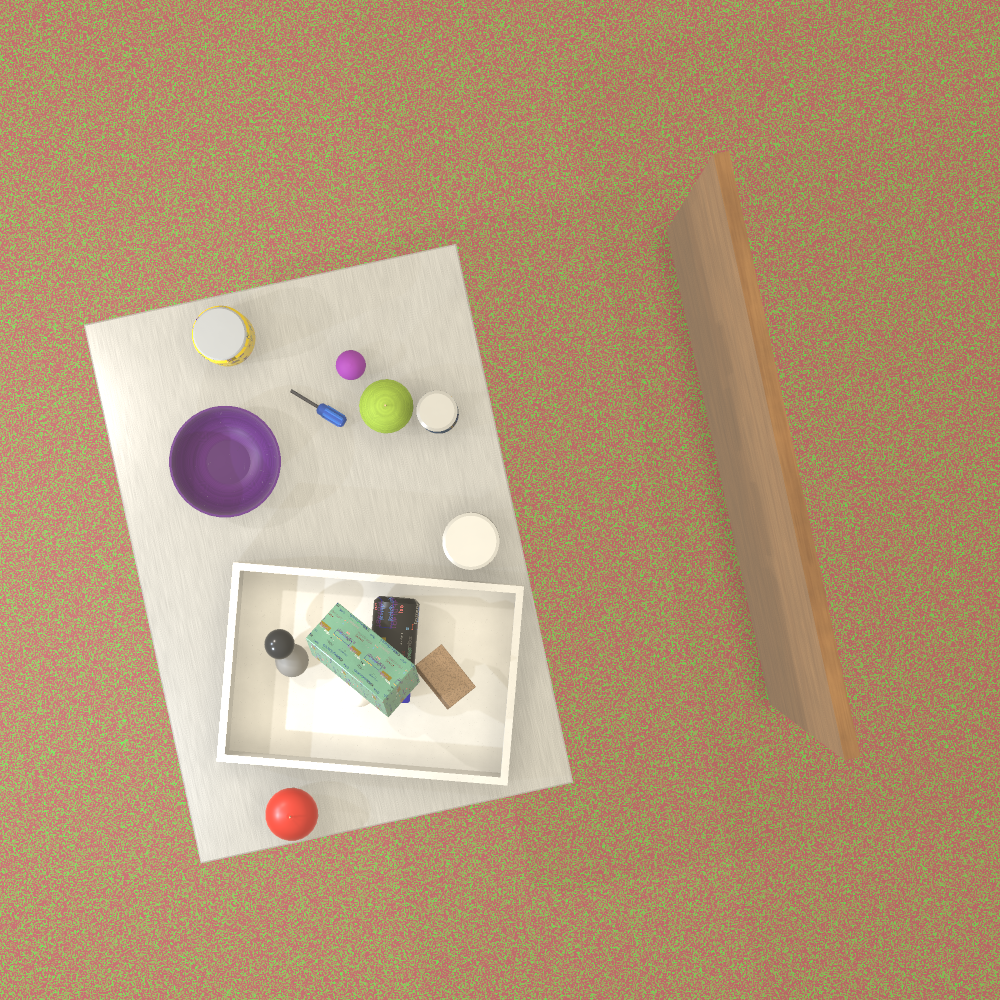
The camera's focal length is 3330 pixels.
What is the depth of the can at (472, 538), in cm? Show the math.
Real span ≈ 7.2 cm
Edge pixels: (451, 561), (490, 521)
Span in pixels = √((490 - 451)² + (561 - 521)²) = 56 px
Distance = focal length × real span / span in pixels = 3330 × 7.2 / 56 = 428.1 cm
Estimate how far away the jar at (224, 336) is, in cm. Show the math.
Real span ≈ 8.2 cm
Edge pixels: (195, 322), (252, 350)
Span in pixels = √((252 - 195)² + (350 - 322)²) = 64 px
Distance = focal length × real span / span in pixels = 3330 × 8.2 / 64 = 426.7 cm
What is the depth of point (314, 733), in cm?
440.5
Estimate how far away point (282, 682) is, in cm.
440.5
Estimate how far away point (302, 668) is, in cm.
437.0
